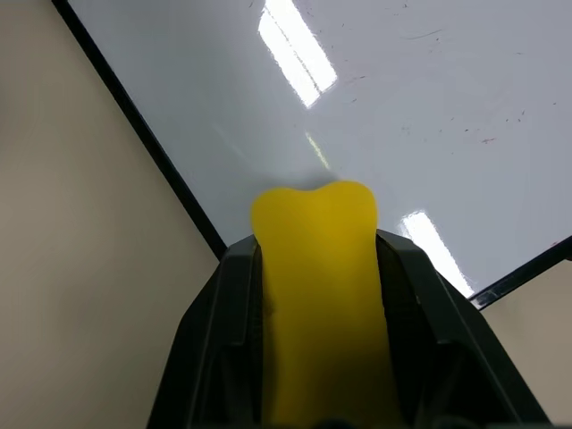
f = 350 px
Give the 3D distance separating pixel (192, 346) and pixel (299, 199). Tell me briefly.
Roughly 4.3 centimetres.
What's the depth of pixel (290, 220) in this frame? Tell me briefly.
I'd say 8.8 centimetres.
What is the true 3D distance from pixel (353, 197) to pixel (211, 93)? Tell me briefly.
My estimate is 5.8 centimetres.
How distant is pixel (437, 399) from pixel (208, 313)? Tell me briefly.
Around 4.4 centimetres.
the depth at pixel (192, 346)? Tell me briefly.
The camera is 6.2 centimetres from pixel (192, 346).
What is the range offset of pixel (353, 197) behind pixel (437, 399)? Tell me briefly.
Roughly 2.6 centimetres farther from the camera.
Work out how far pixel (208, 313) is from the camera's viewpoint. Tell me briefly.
Approximately 6.6 centimetres.
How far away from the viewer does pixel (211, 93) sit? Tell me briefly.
Pixel (211, 93) sits about 11.2 centimetres away.
